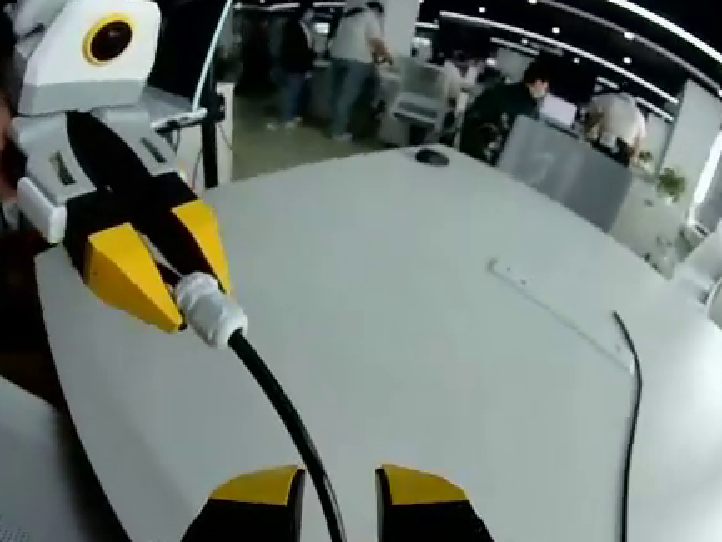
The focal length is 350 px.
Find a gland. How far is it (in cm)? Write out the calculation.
Pixel: (205, 309)
Endpoints: (192, 328), (226, 293)
Size in pixels = √((226 - 192)² + (328 - 293)²) = 49 px
True size ≈ 1.8 cm
Depth = focal length · true size / size in pixels = 350 · 1.8 / 49 = 12.9 cm
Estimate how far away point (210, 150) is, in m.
0.71
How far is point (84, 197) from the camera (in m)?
0.11
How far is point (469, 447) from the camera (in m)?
0.29
